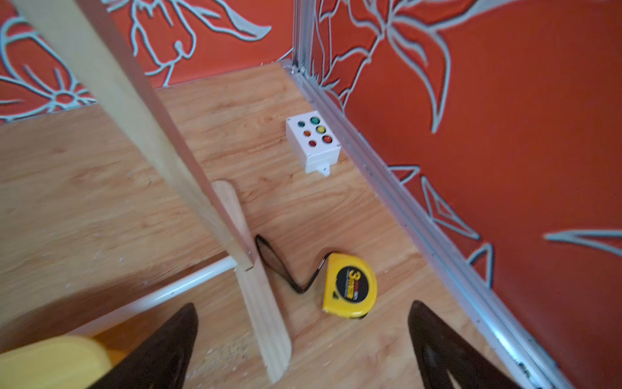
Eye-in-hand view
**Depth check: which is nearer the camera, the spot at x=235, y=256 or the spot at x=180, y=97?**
spot at x=235, y=256

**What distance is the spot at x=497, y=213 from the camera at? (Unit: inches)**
10.1

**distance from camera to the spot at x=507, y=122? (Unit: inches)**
8.5

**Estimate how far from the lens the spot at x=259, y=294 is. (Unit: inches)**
9.3

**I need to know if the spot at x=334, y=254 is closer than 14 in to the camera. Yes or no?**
Yes.

